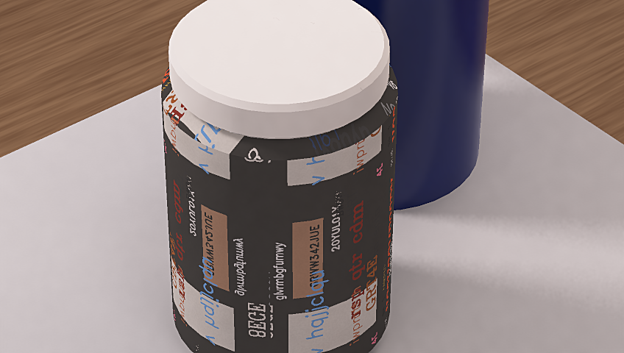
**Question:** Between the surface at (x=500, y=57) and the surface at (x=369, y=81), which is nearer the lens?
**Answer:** the surface at (x=369, y=81)

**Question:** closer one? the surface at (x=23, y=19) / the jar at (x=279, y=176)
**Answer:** the jar at (x=279, y=176)

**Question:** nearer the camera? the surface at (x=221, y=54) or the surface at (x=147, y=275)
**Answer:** the surface at (x=221, y=54)

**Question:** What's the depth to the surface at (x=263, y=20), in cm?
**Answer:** around 72.3cm

